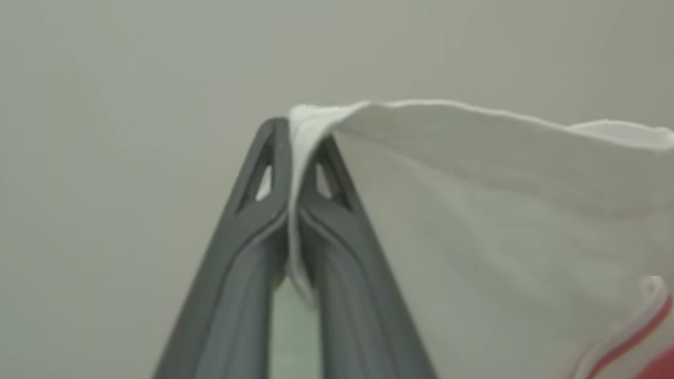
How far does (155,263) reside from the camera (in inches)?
15.86

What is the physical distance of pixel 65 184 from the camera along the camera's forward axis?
1.177 ft

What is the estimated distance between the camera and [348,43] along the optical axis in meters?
0.37

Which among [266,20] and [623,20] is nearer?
[266,20]

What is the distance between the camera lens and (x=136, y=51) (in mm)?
342

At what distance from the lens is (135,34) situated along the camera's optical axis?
1.112 ft

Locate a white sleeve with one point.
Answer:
(493, 222)

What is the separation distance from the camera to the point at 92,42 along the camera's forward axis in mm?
337

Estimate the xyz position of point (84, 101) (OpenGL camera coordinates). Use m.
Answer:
(-0.181, 0.062, -0.346)

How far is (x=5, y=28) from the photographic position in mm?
324

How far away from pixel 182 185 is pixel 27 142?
0.381ft

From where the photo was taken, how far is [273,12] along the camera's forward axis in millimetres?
351

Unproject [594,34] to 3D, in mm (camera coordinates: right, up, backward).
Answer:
(187, 114, -382)

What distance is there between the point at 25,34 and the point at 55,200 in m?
0.12

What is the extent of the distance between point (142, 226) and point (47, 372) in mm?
141

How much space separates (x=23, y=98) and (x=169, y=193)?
4.95 inches
